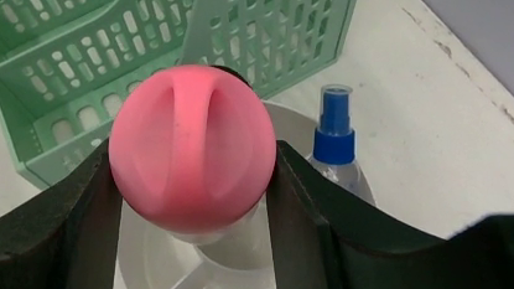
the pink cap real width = 4.1 cm
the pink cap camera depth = 10.4 cm
